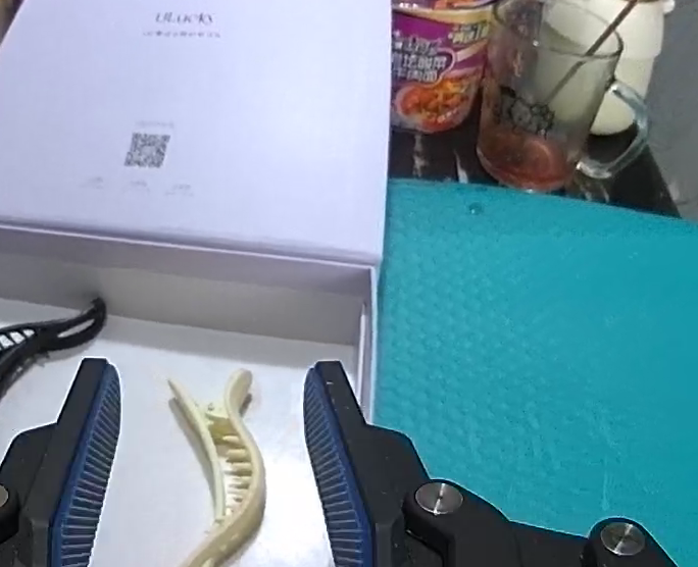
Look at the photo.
Query: Report the depth value at the point at column 347, row 486. Measure in cm. Return JSON.
Result: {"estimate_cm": 9.1}
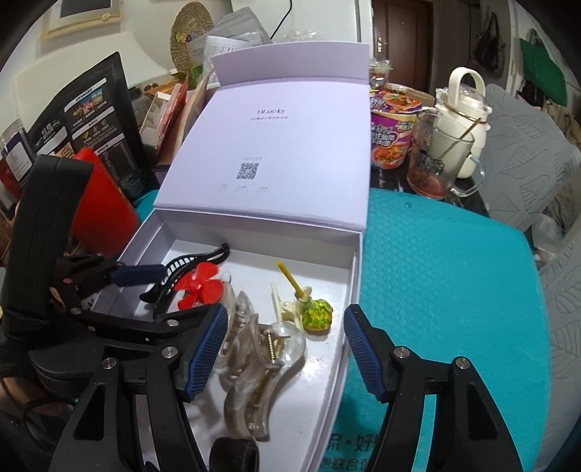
Query: Report the depth value at the point at column 387, row 101. Measure in cm. Return JSON.
Result: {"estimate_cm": 26.3}
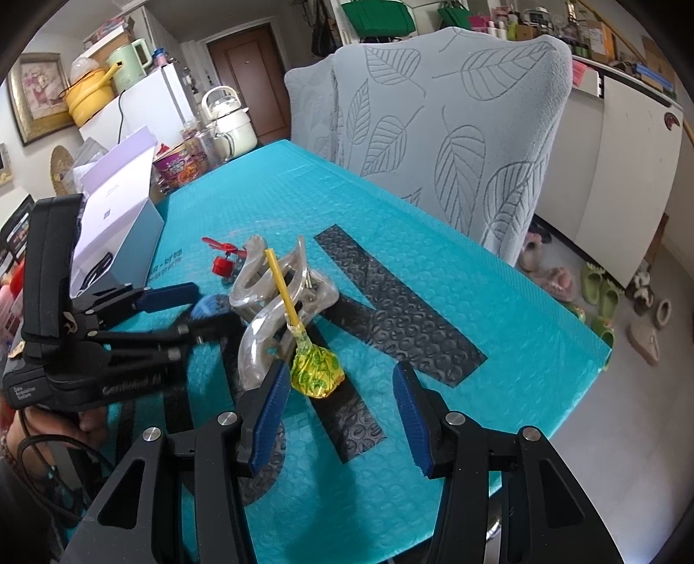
Query: Report the depth value at the point at column 298, row 456. Measure in cm. Return JSON.
Result: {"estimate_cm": 11.5}
